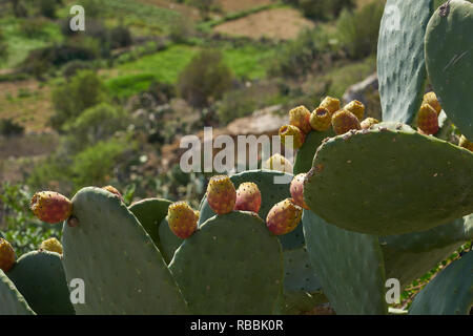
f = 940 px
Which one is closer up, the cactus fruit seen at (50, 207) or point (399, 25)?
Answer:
the cactus fruit seen at (50, 207)
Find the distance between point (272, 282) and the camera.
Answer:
approximately 1.66m
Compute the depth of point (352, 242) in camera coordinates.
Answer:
approximately 1.74m
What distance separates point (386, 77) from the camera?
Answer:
approximately 2.10m
